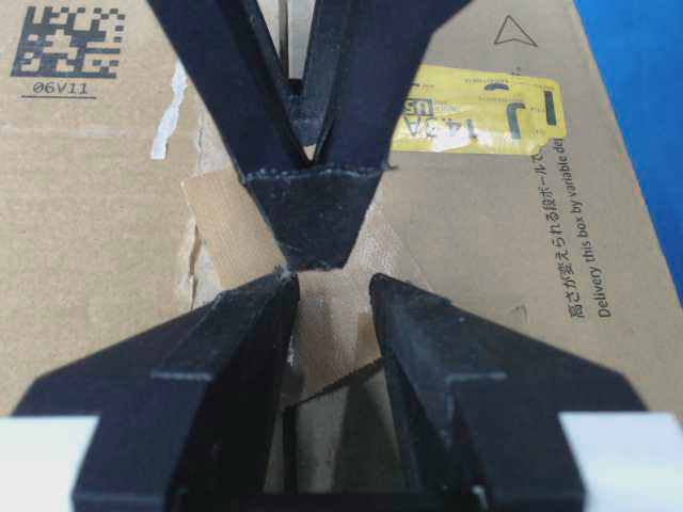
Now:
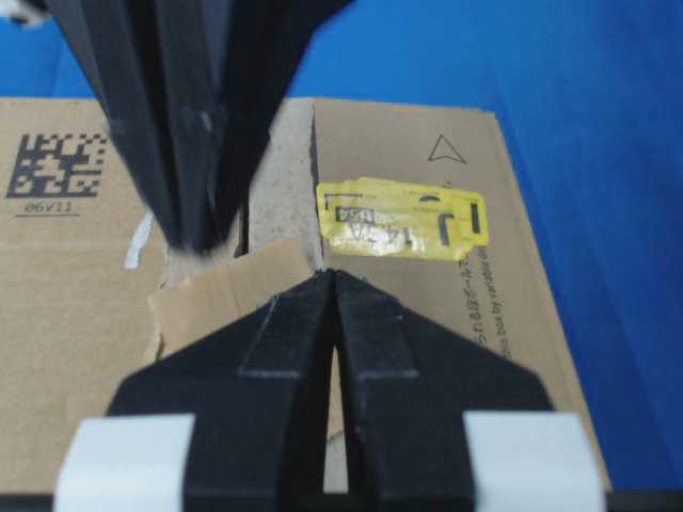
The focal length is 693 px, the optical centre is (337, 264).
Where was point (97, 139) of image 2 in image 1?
[114, 14]
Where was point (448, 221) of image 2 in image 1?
[519, 111]
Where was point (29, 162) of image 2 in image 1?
[36, 37]
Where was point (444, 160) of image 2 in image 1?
[512, 43]
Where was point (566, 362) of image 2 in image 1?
[658, 269]
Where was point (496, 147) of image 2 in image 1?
[570, 31]
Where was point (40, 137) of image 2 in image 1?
[48, 9]
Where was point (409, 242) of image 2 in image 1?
[473, 136]
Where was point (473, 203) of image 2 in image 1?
[547, 91]
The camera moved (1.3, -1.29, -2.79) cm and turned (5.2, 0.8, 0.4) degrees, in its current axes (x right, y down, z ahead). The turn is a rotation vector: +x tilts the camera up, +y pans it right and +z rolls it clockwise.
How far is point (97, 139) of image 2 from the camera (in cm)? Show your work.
Same point in image 1: (114, 14)
Lens distortion: small
With the camera's turn undone = (114, 14) rotated by (-5.2, -0.8, -0.4) degrees = (108, 84)
Disparity in y = 84 - 139 = -55 px
Pixels from centre = 84 - 264 = -180 px
Depth = (focal length · move down - pixels from centre · move ahead) / disparity = (693 · (-1.29) - (-180) · (-2.79)) / (-55) = (-893.97 - 502.2) / (-55) = -1396.17 / (-55) = 25.4 cm
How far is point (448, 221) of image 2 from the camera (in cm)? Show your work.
Same point in image 1: (519, 111)
Lens distortion: small
With the camera's turn undone = (519, 111) rotated by (-5.2, -0.8, -0.4) degrees = (505, 175)
Disparity in x = 505 - 448 = 57 px
Pixels from centre = 505 - 337 = 168 px
Depth = (focal length · move right - pixels from centre · move ahead) / disparity = (693 · 1.3 - 168 · (-2.79)) / 57 = (900.9 - (-468.72)) / 57 = 1369.62 / 57 = 24.0 cm
